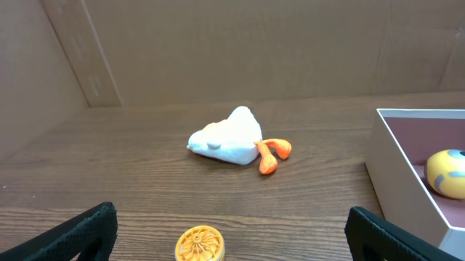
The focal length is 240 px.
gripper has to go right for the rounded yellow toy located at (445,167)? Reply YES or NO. YES.
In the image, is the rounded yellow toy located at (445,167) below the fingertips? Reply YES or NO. NO.
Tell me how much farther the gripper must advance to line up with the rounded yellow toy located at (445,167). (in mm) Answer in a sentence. Measured along the approach axis, the fingertips are short of the rounded yellow toy located at (445,167) by 155 millimeters.
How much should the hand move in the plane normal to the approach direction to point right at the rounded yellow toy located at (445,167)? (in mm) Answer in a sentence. The in-plane displacement from the gripper axis to the rounded yellow toy located at (445,167) amounts to 247 millimeters to the right and 86 millimeters down.
